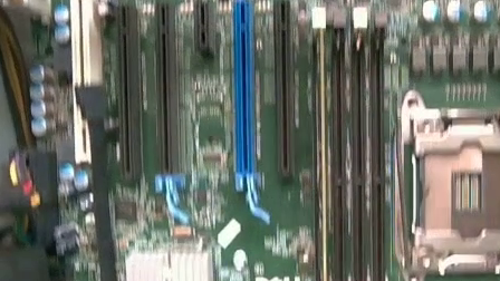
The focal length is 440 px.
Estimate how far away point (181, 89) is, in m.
0.233
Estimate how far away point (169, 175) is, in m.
0.224
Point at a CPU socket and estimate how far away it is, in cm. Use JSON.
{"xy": [467, 205], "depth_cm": 22.9}
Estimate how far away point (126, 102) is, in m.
0.227
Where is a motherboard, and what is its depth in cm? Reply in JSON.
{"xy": [337, 132], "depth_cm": 22.9}
